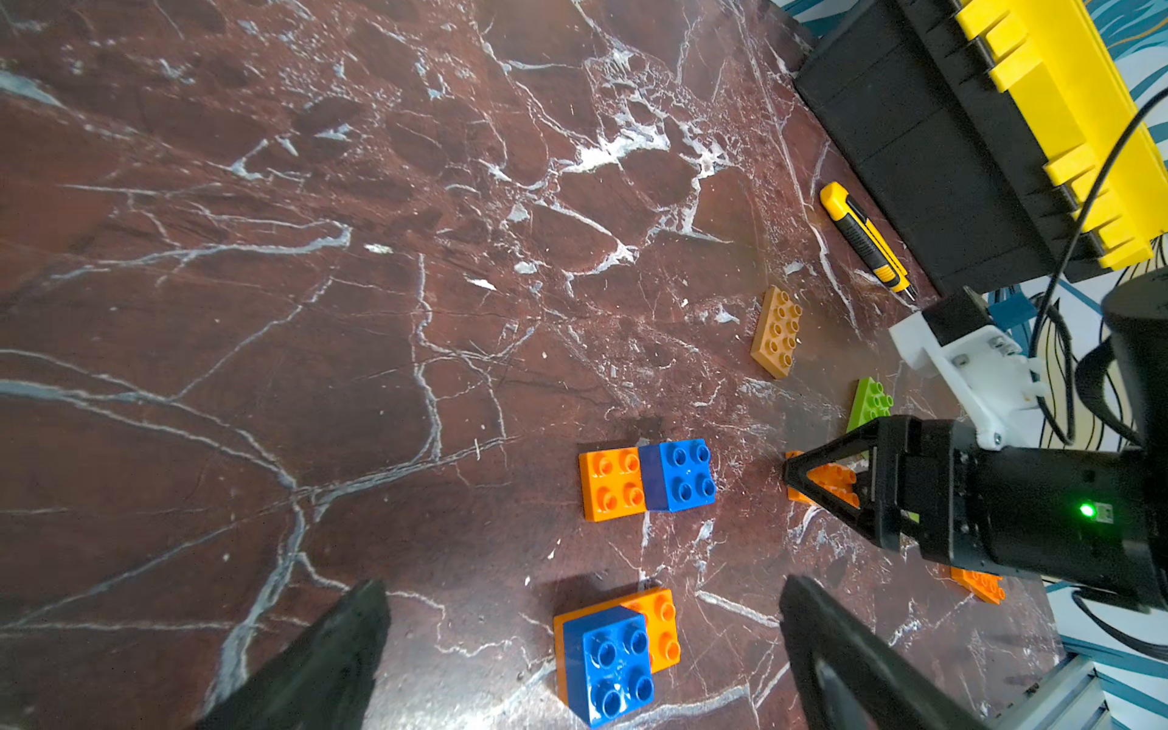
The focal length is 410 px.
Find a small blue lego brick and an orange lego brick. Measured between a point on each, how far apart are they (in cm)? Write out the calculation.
Small blue lego brick: pixel (606, 640), depth ≈ 16.8 cm
Orange lego brick: pixel (610, 469), depth ≈ 20.8 cm
Gap across the image ≈ 5.6 cm
Depth gap = 20.8 - 16.8 = 4.0 cm
Straight-line distance = √(gap across the image² + depth gap²) = √(5.6² + 4.0²) = 6.9 cm
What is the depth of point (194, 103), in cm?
16.9
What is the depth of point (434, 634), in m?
0.165
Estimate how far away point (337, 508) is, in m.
0.159
